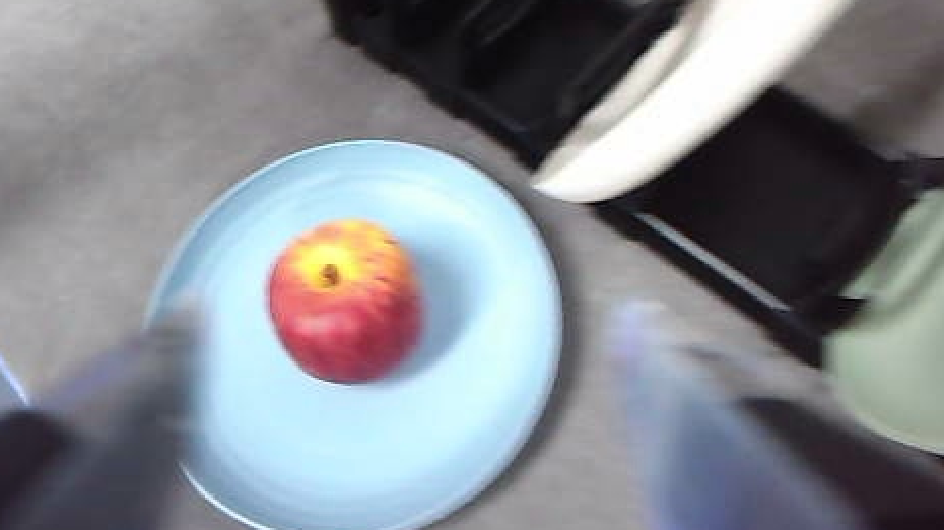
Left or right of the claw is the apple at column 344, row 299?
Left
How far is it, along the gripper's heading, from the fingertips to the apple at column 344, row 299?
22.8 cm
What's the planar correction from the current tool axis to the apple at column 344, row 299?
3.0 cm to the left, then 13.1 cm down
